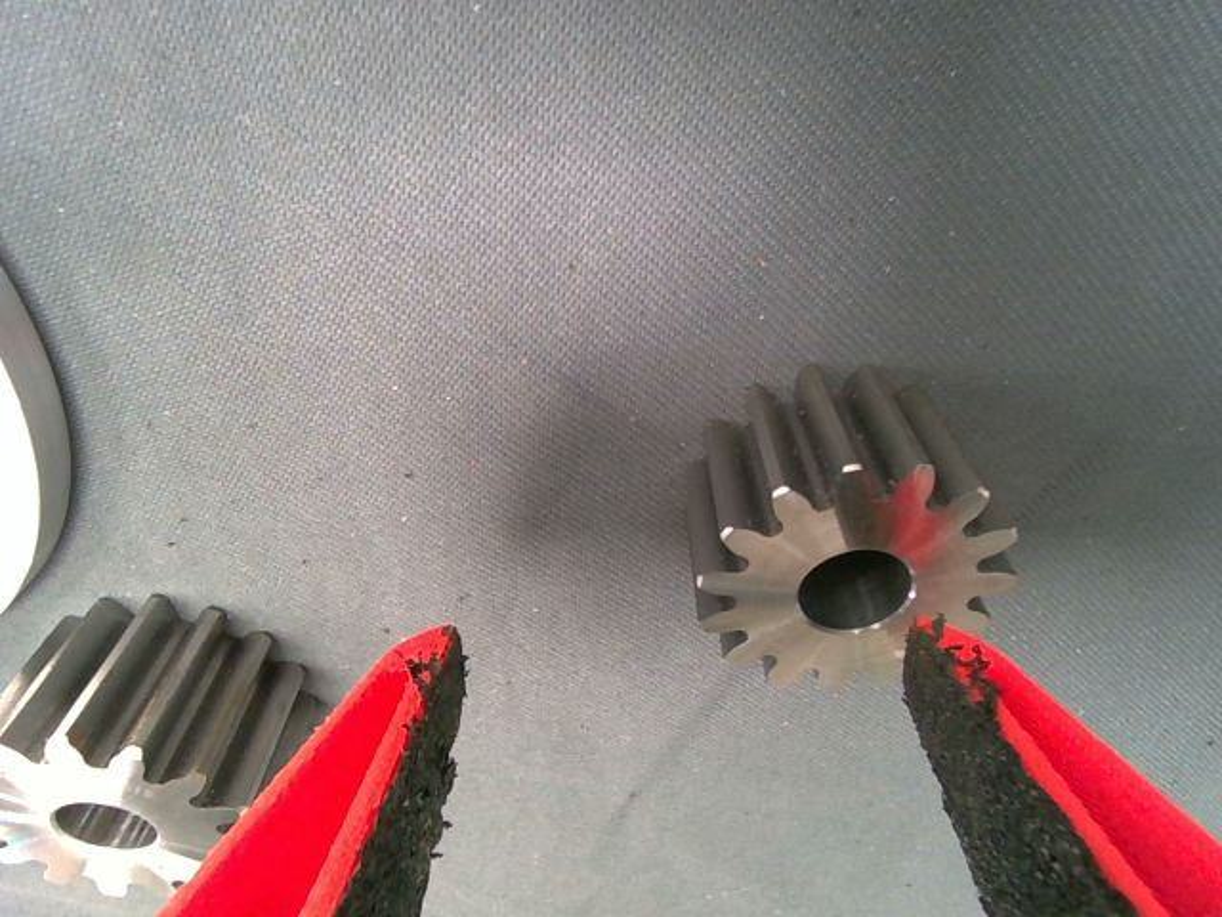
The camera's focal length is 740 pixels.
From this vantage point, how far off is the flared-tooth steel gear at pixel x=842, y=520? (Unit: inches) About 3.5 inches from the camera.
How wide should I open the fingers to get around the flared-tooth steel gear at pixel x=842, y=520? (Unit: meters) 0.037 meters wide.
